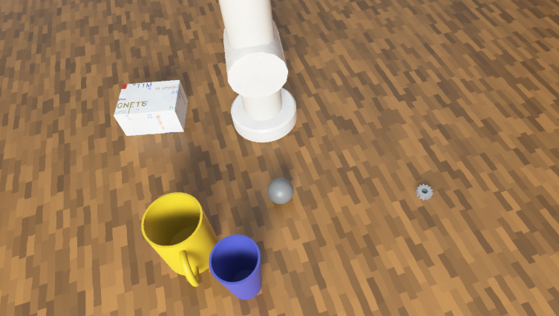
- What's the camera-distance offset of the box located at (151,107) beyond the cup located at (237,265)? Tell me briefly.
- The box located at (151,107) is 0.146 meters farther back.
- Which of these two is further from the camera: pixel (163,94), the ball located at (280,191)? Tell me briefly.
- Pixel (163,94), I'd say.
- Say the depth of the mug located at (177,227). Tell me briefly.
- 0.623 meters, roughly.
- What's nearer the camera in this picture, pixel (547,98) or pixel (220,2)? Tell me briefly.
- It looks like pixel (220,2) is nearer.
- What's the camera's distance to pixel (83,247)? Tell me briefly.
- Estimated at 0.637 meters.
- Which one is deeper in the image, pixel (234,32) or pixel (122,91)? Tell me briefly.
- Pixel (122,91), I'd say.
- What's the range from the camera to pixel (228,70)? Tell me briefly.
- Pixel (228,70) sits about 0.591 meters away.
